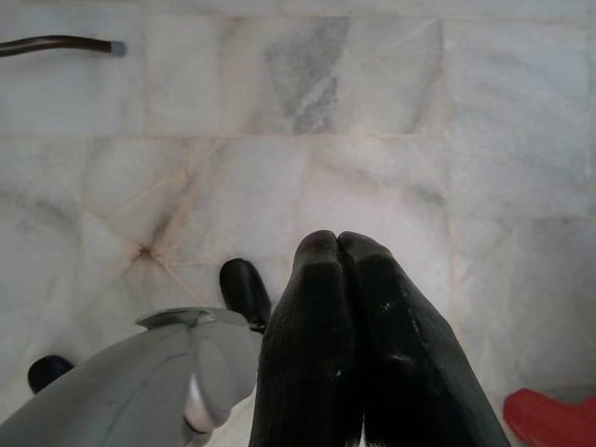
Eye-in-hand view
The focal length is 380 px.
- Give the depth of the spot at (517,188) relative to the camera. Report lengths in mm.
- 703 mm
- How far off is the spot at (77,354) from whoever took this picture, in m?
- 0.662 m
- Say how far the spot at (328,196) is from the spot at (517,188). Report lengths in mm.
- 357 mm
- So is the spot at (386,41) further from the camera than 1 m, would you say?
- No
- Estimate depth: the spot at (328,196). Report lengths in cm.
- 70.1 cm
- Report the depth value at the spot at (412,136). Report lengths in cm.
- 71.6 cm
